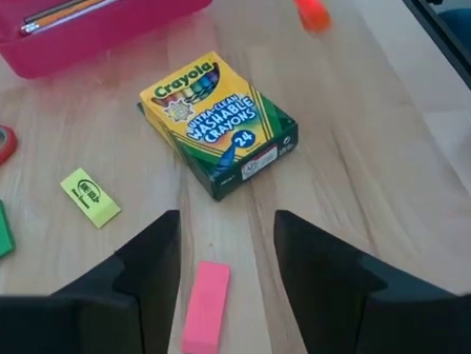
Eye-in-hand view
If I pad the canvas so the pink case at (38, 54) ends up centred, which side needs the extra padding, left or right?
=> left
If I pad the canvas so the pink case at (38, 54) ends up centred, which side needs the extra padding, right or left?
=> left
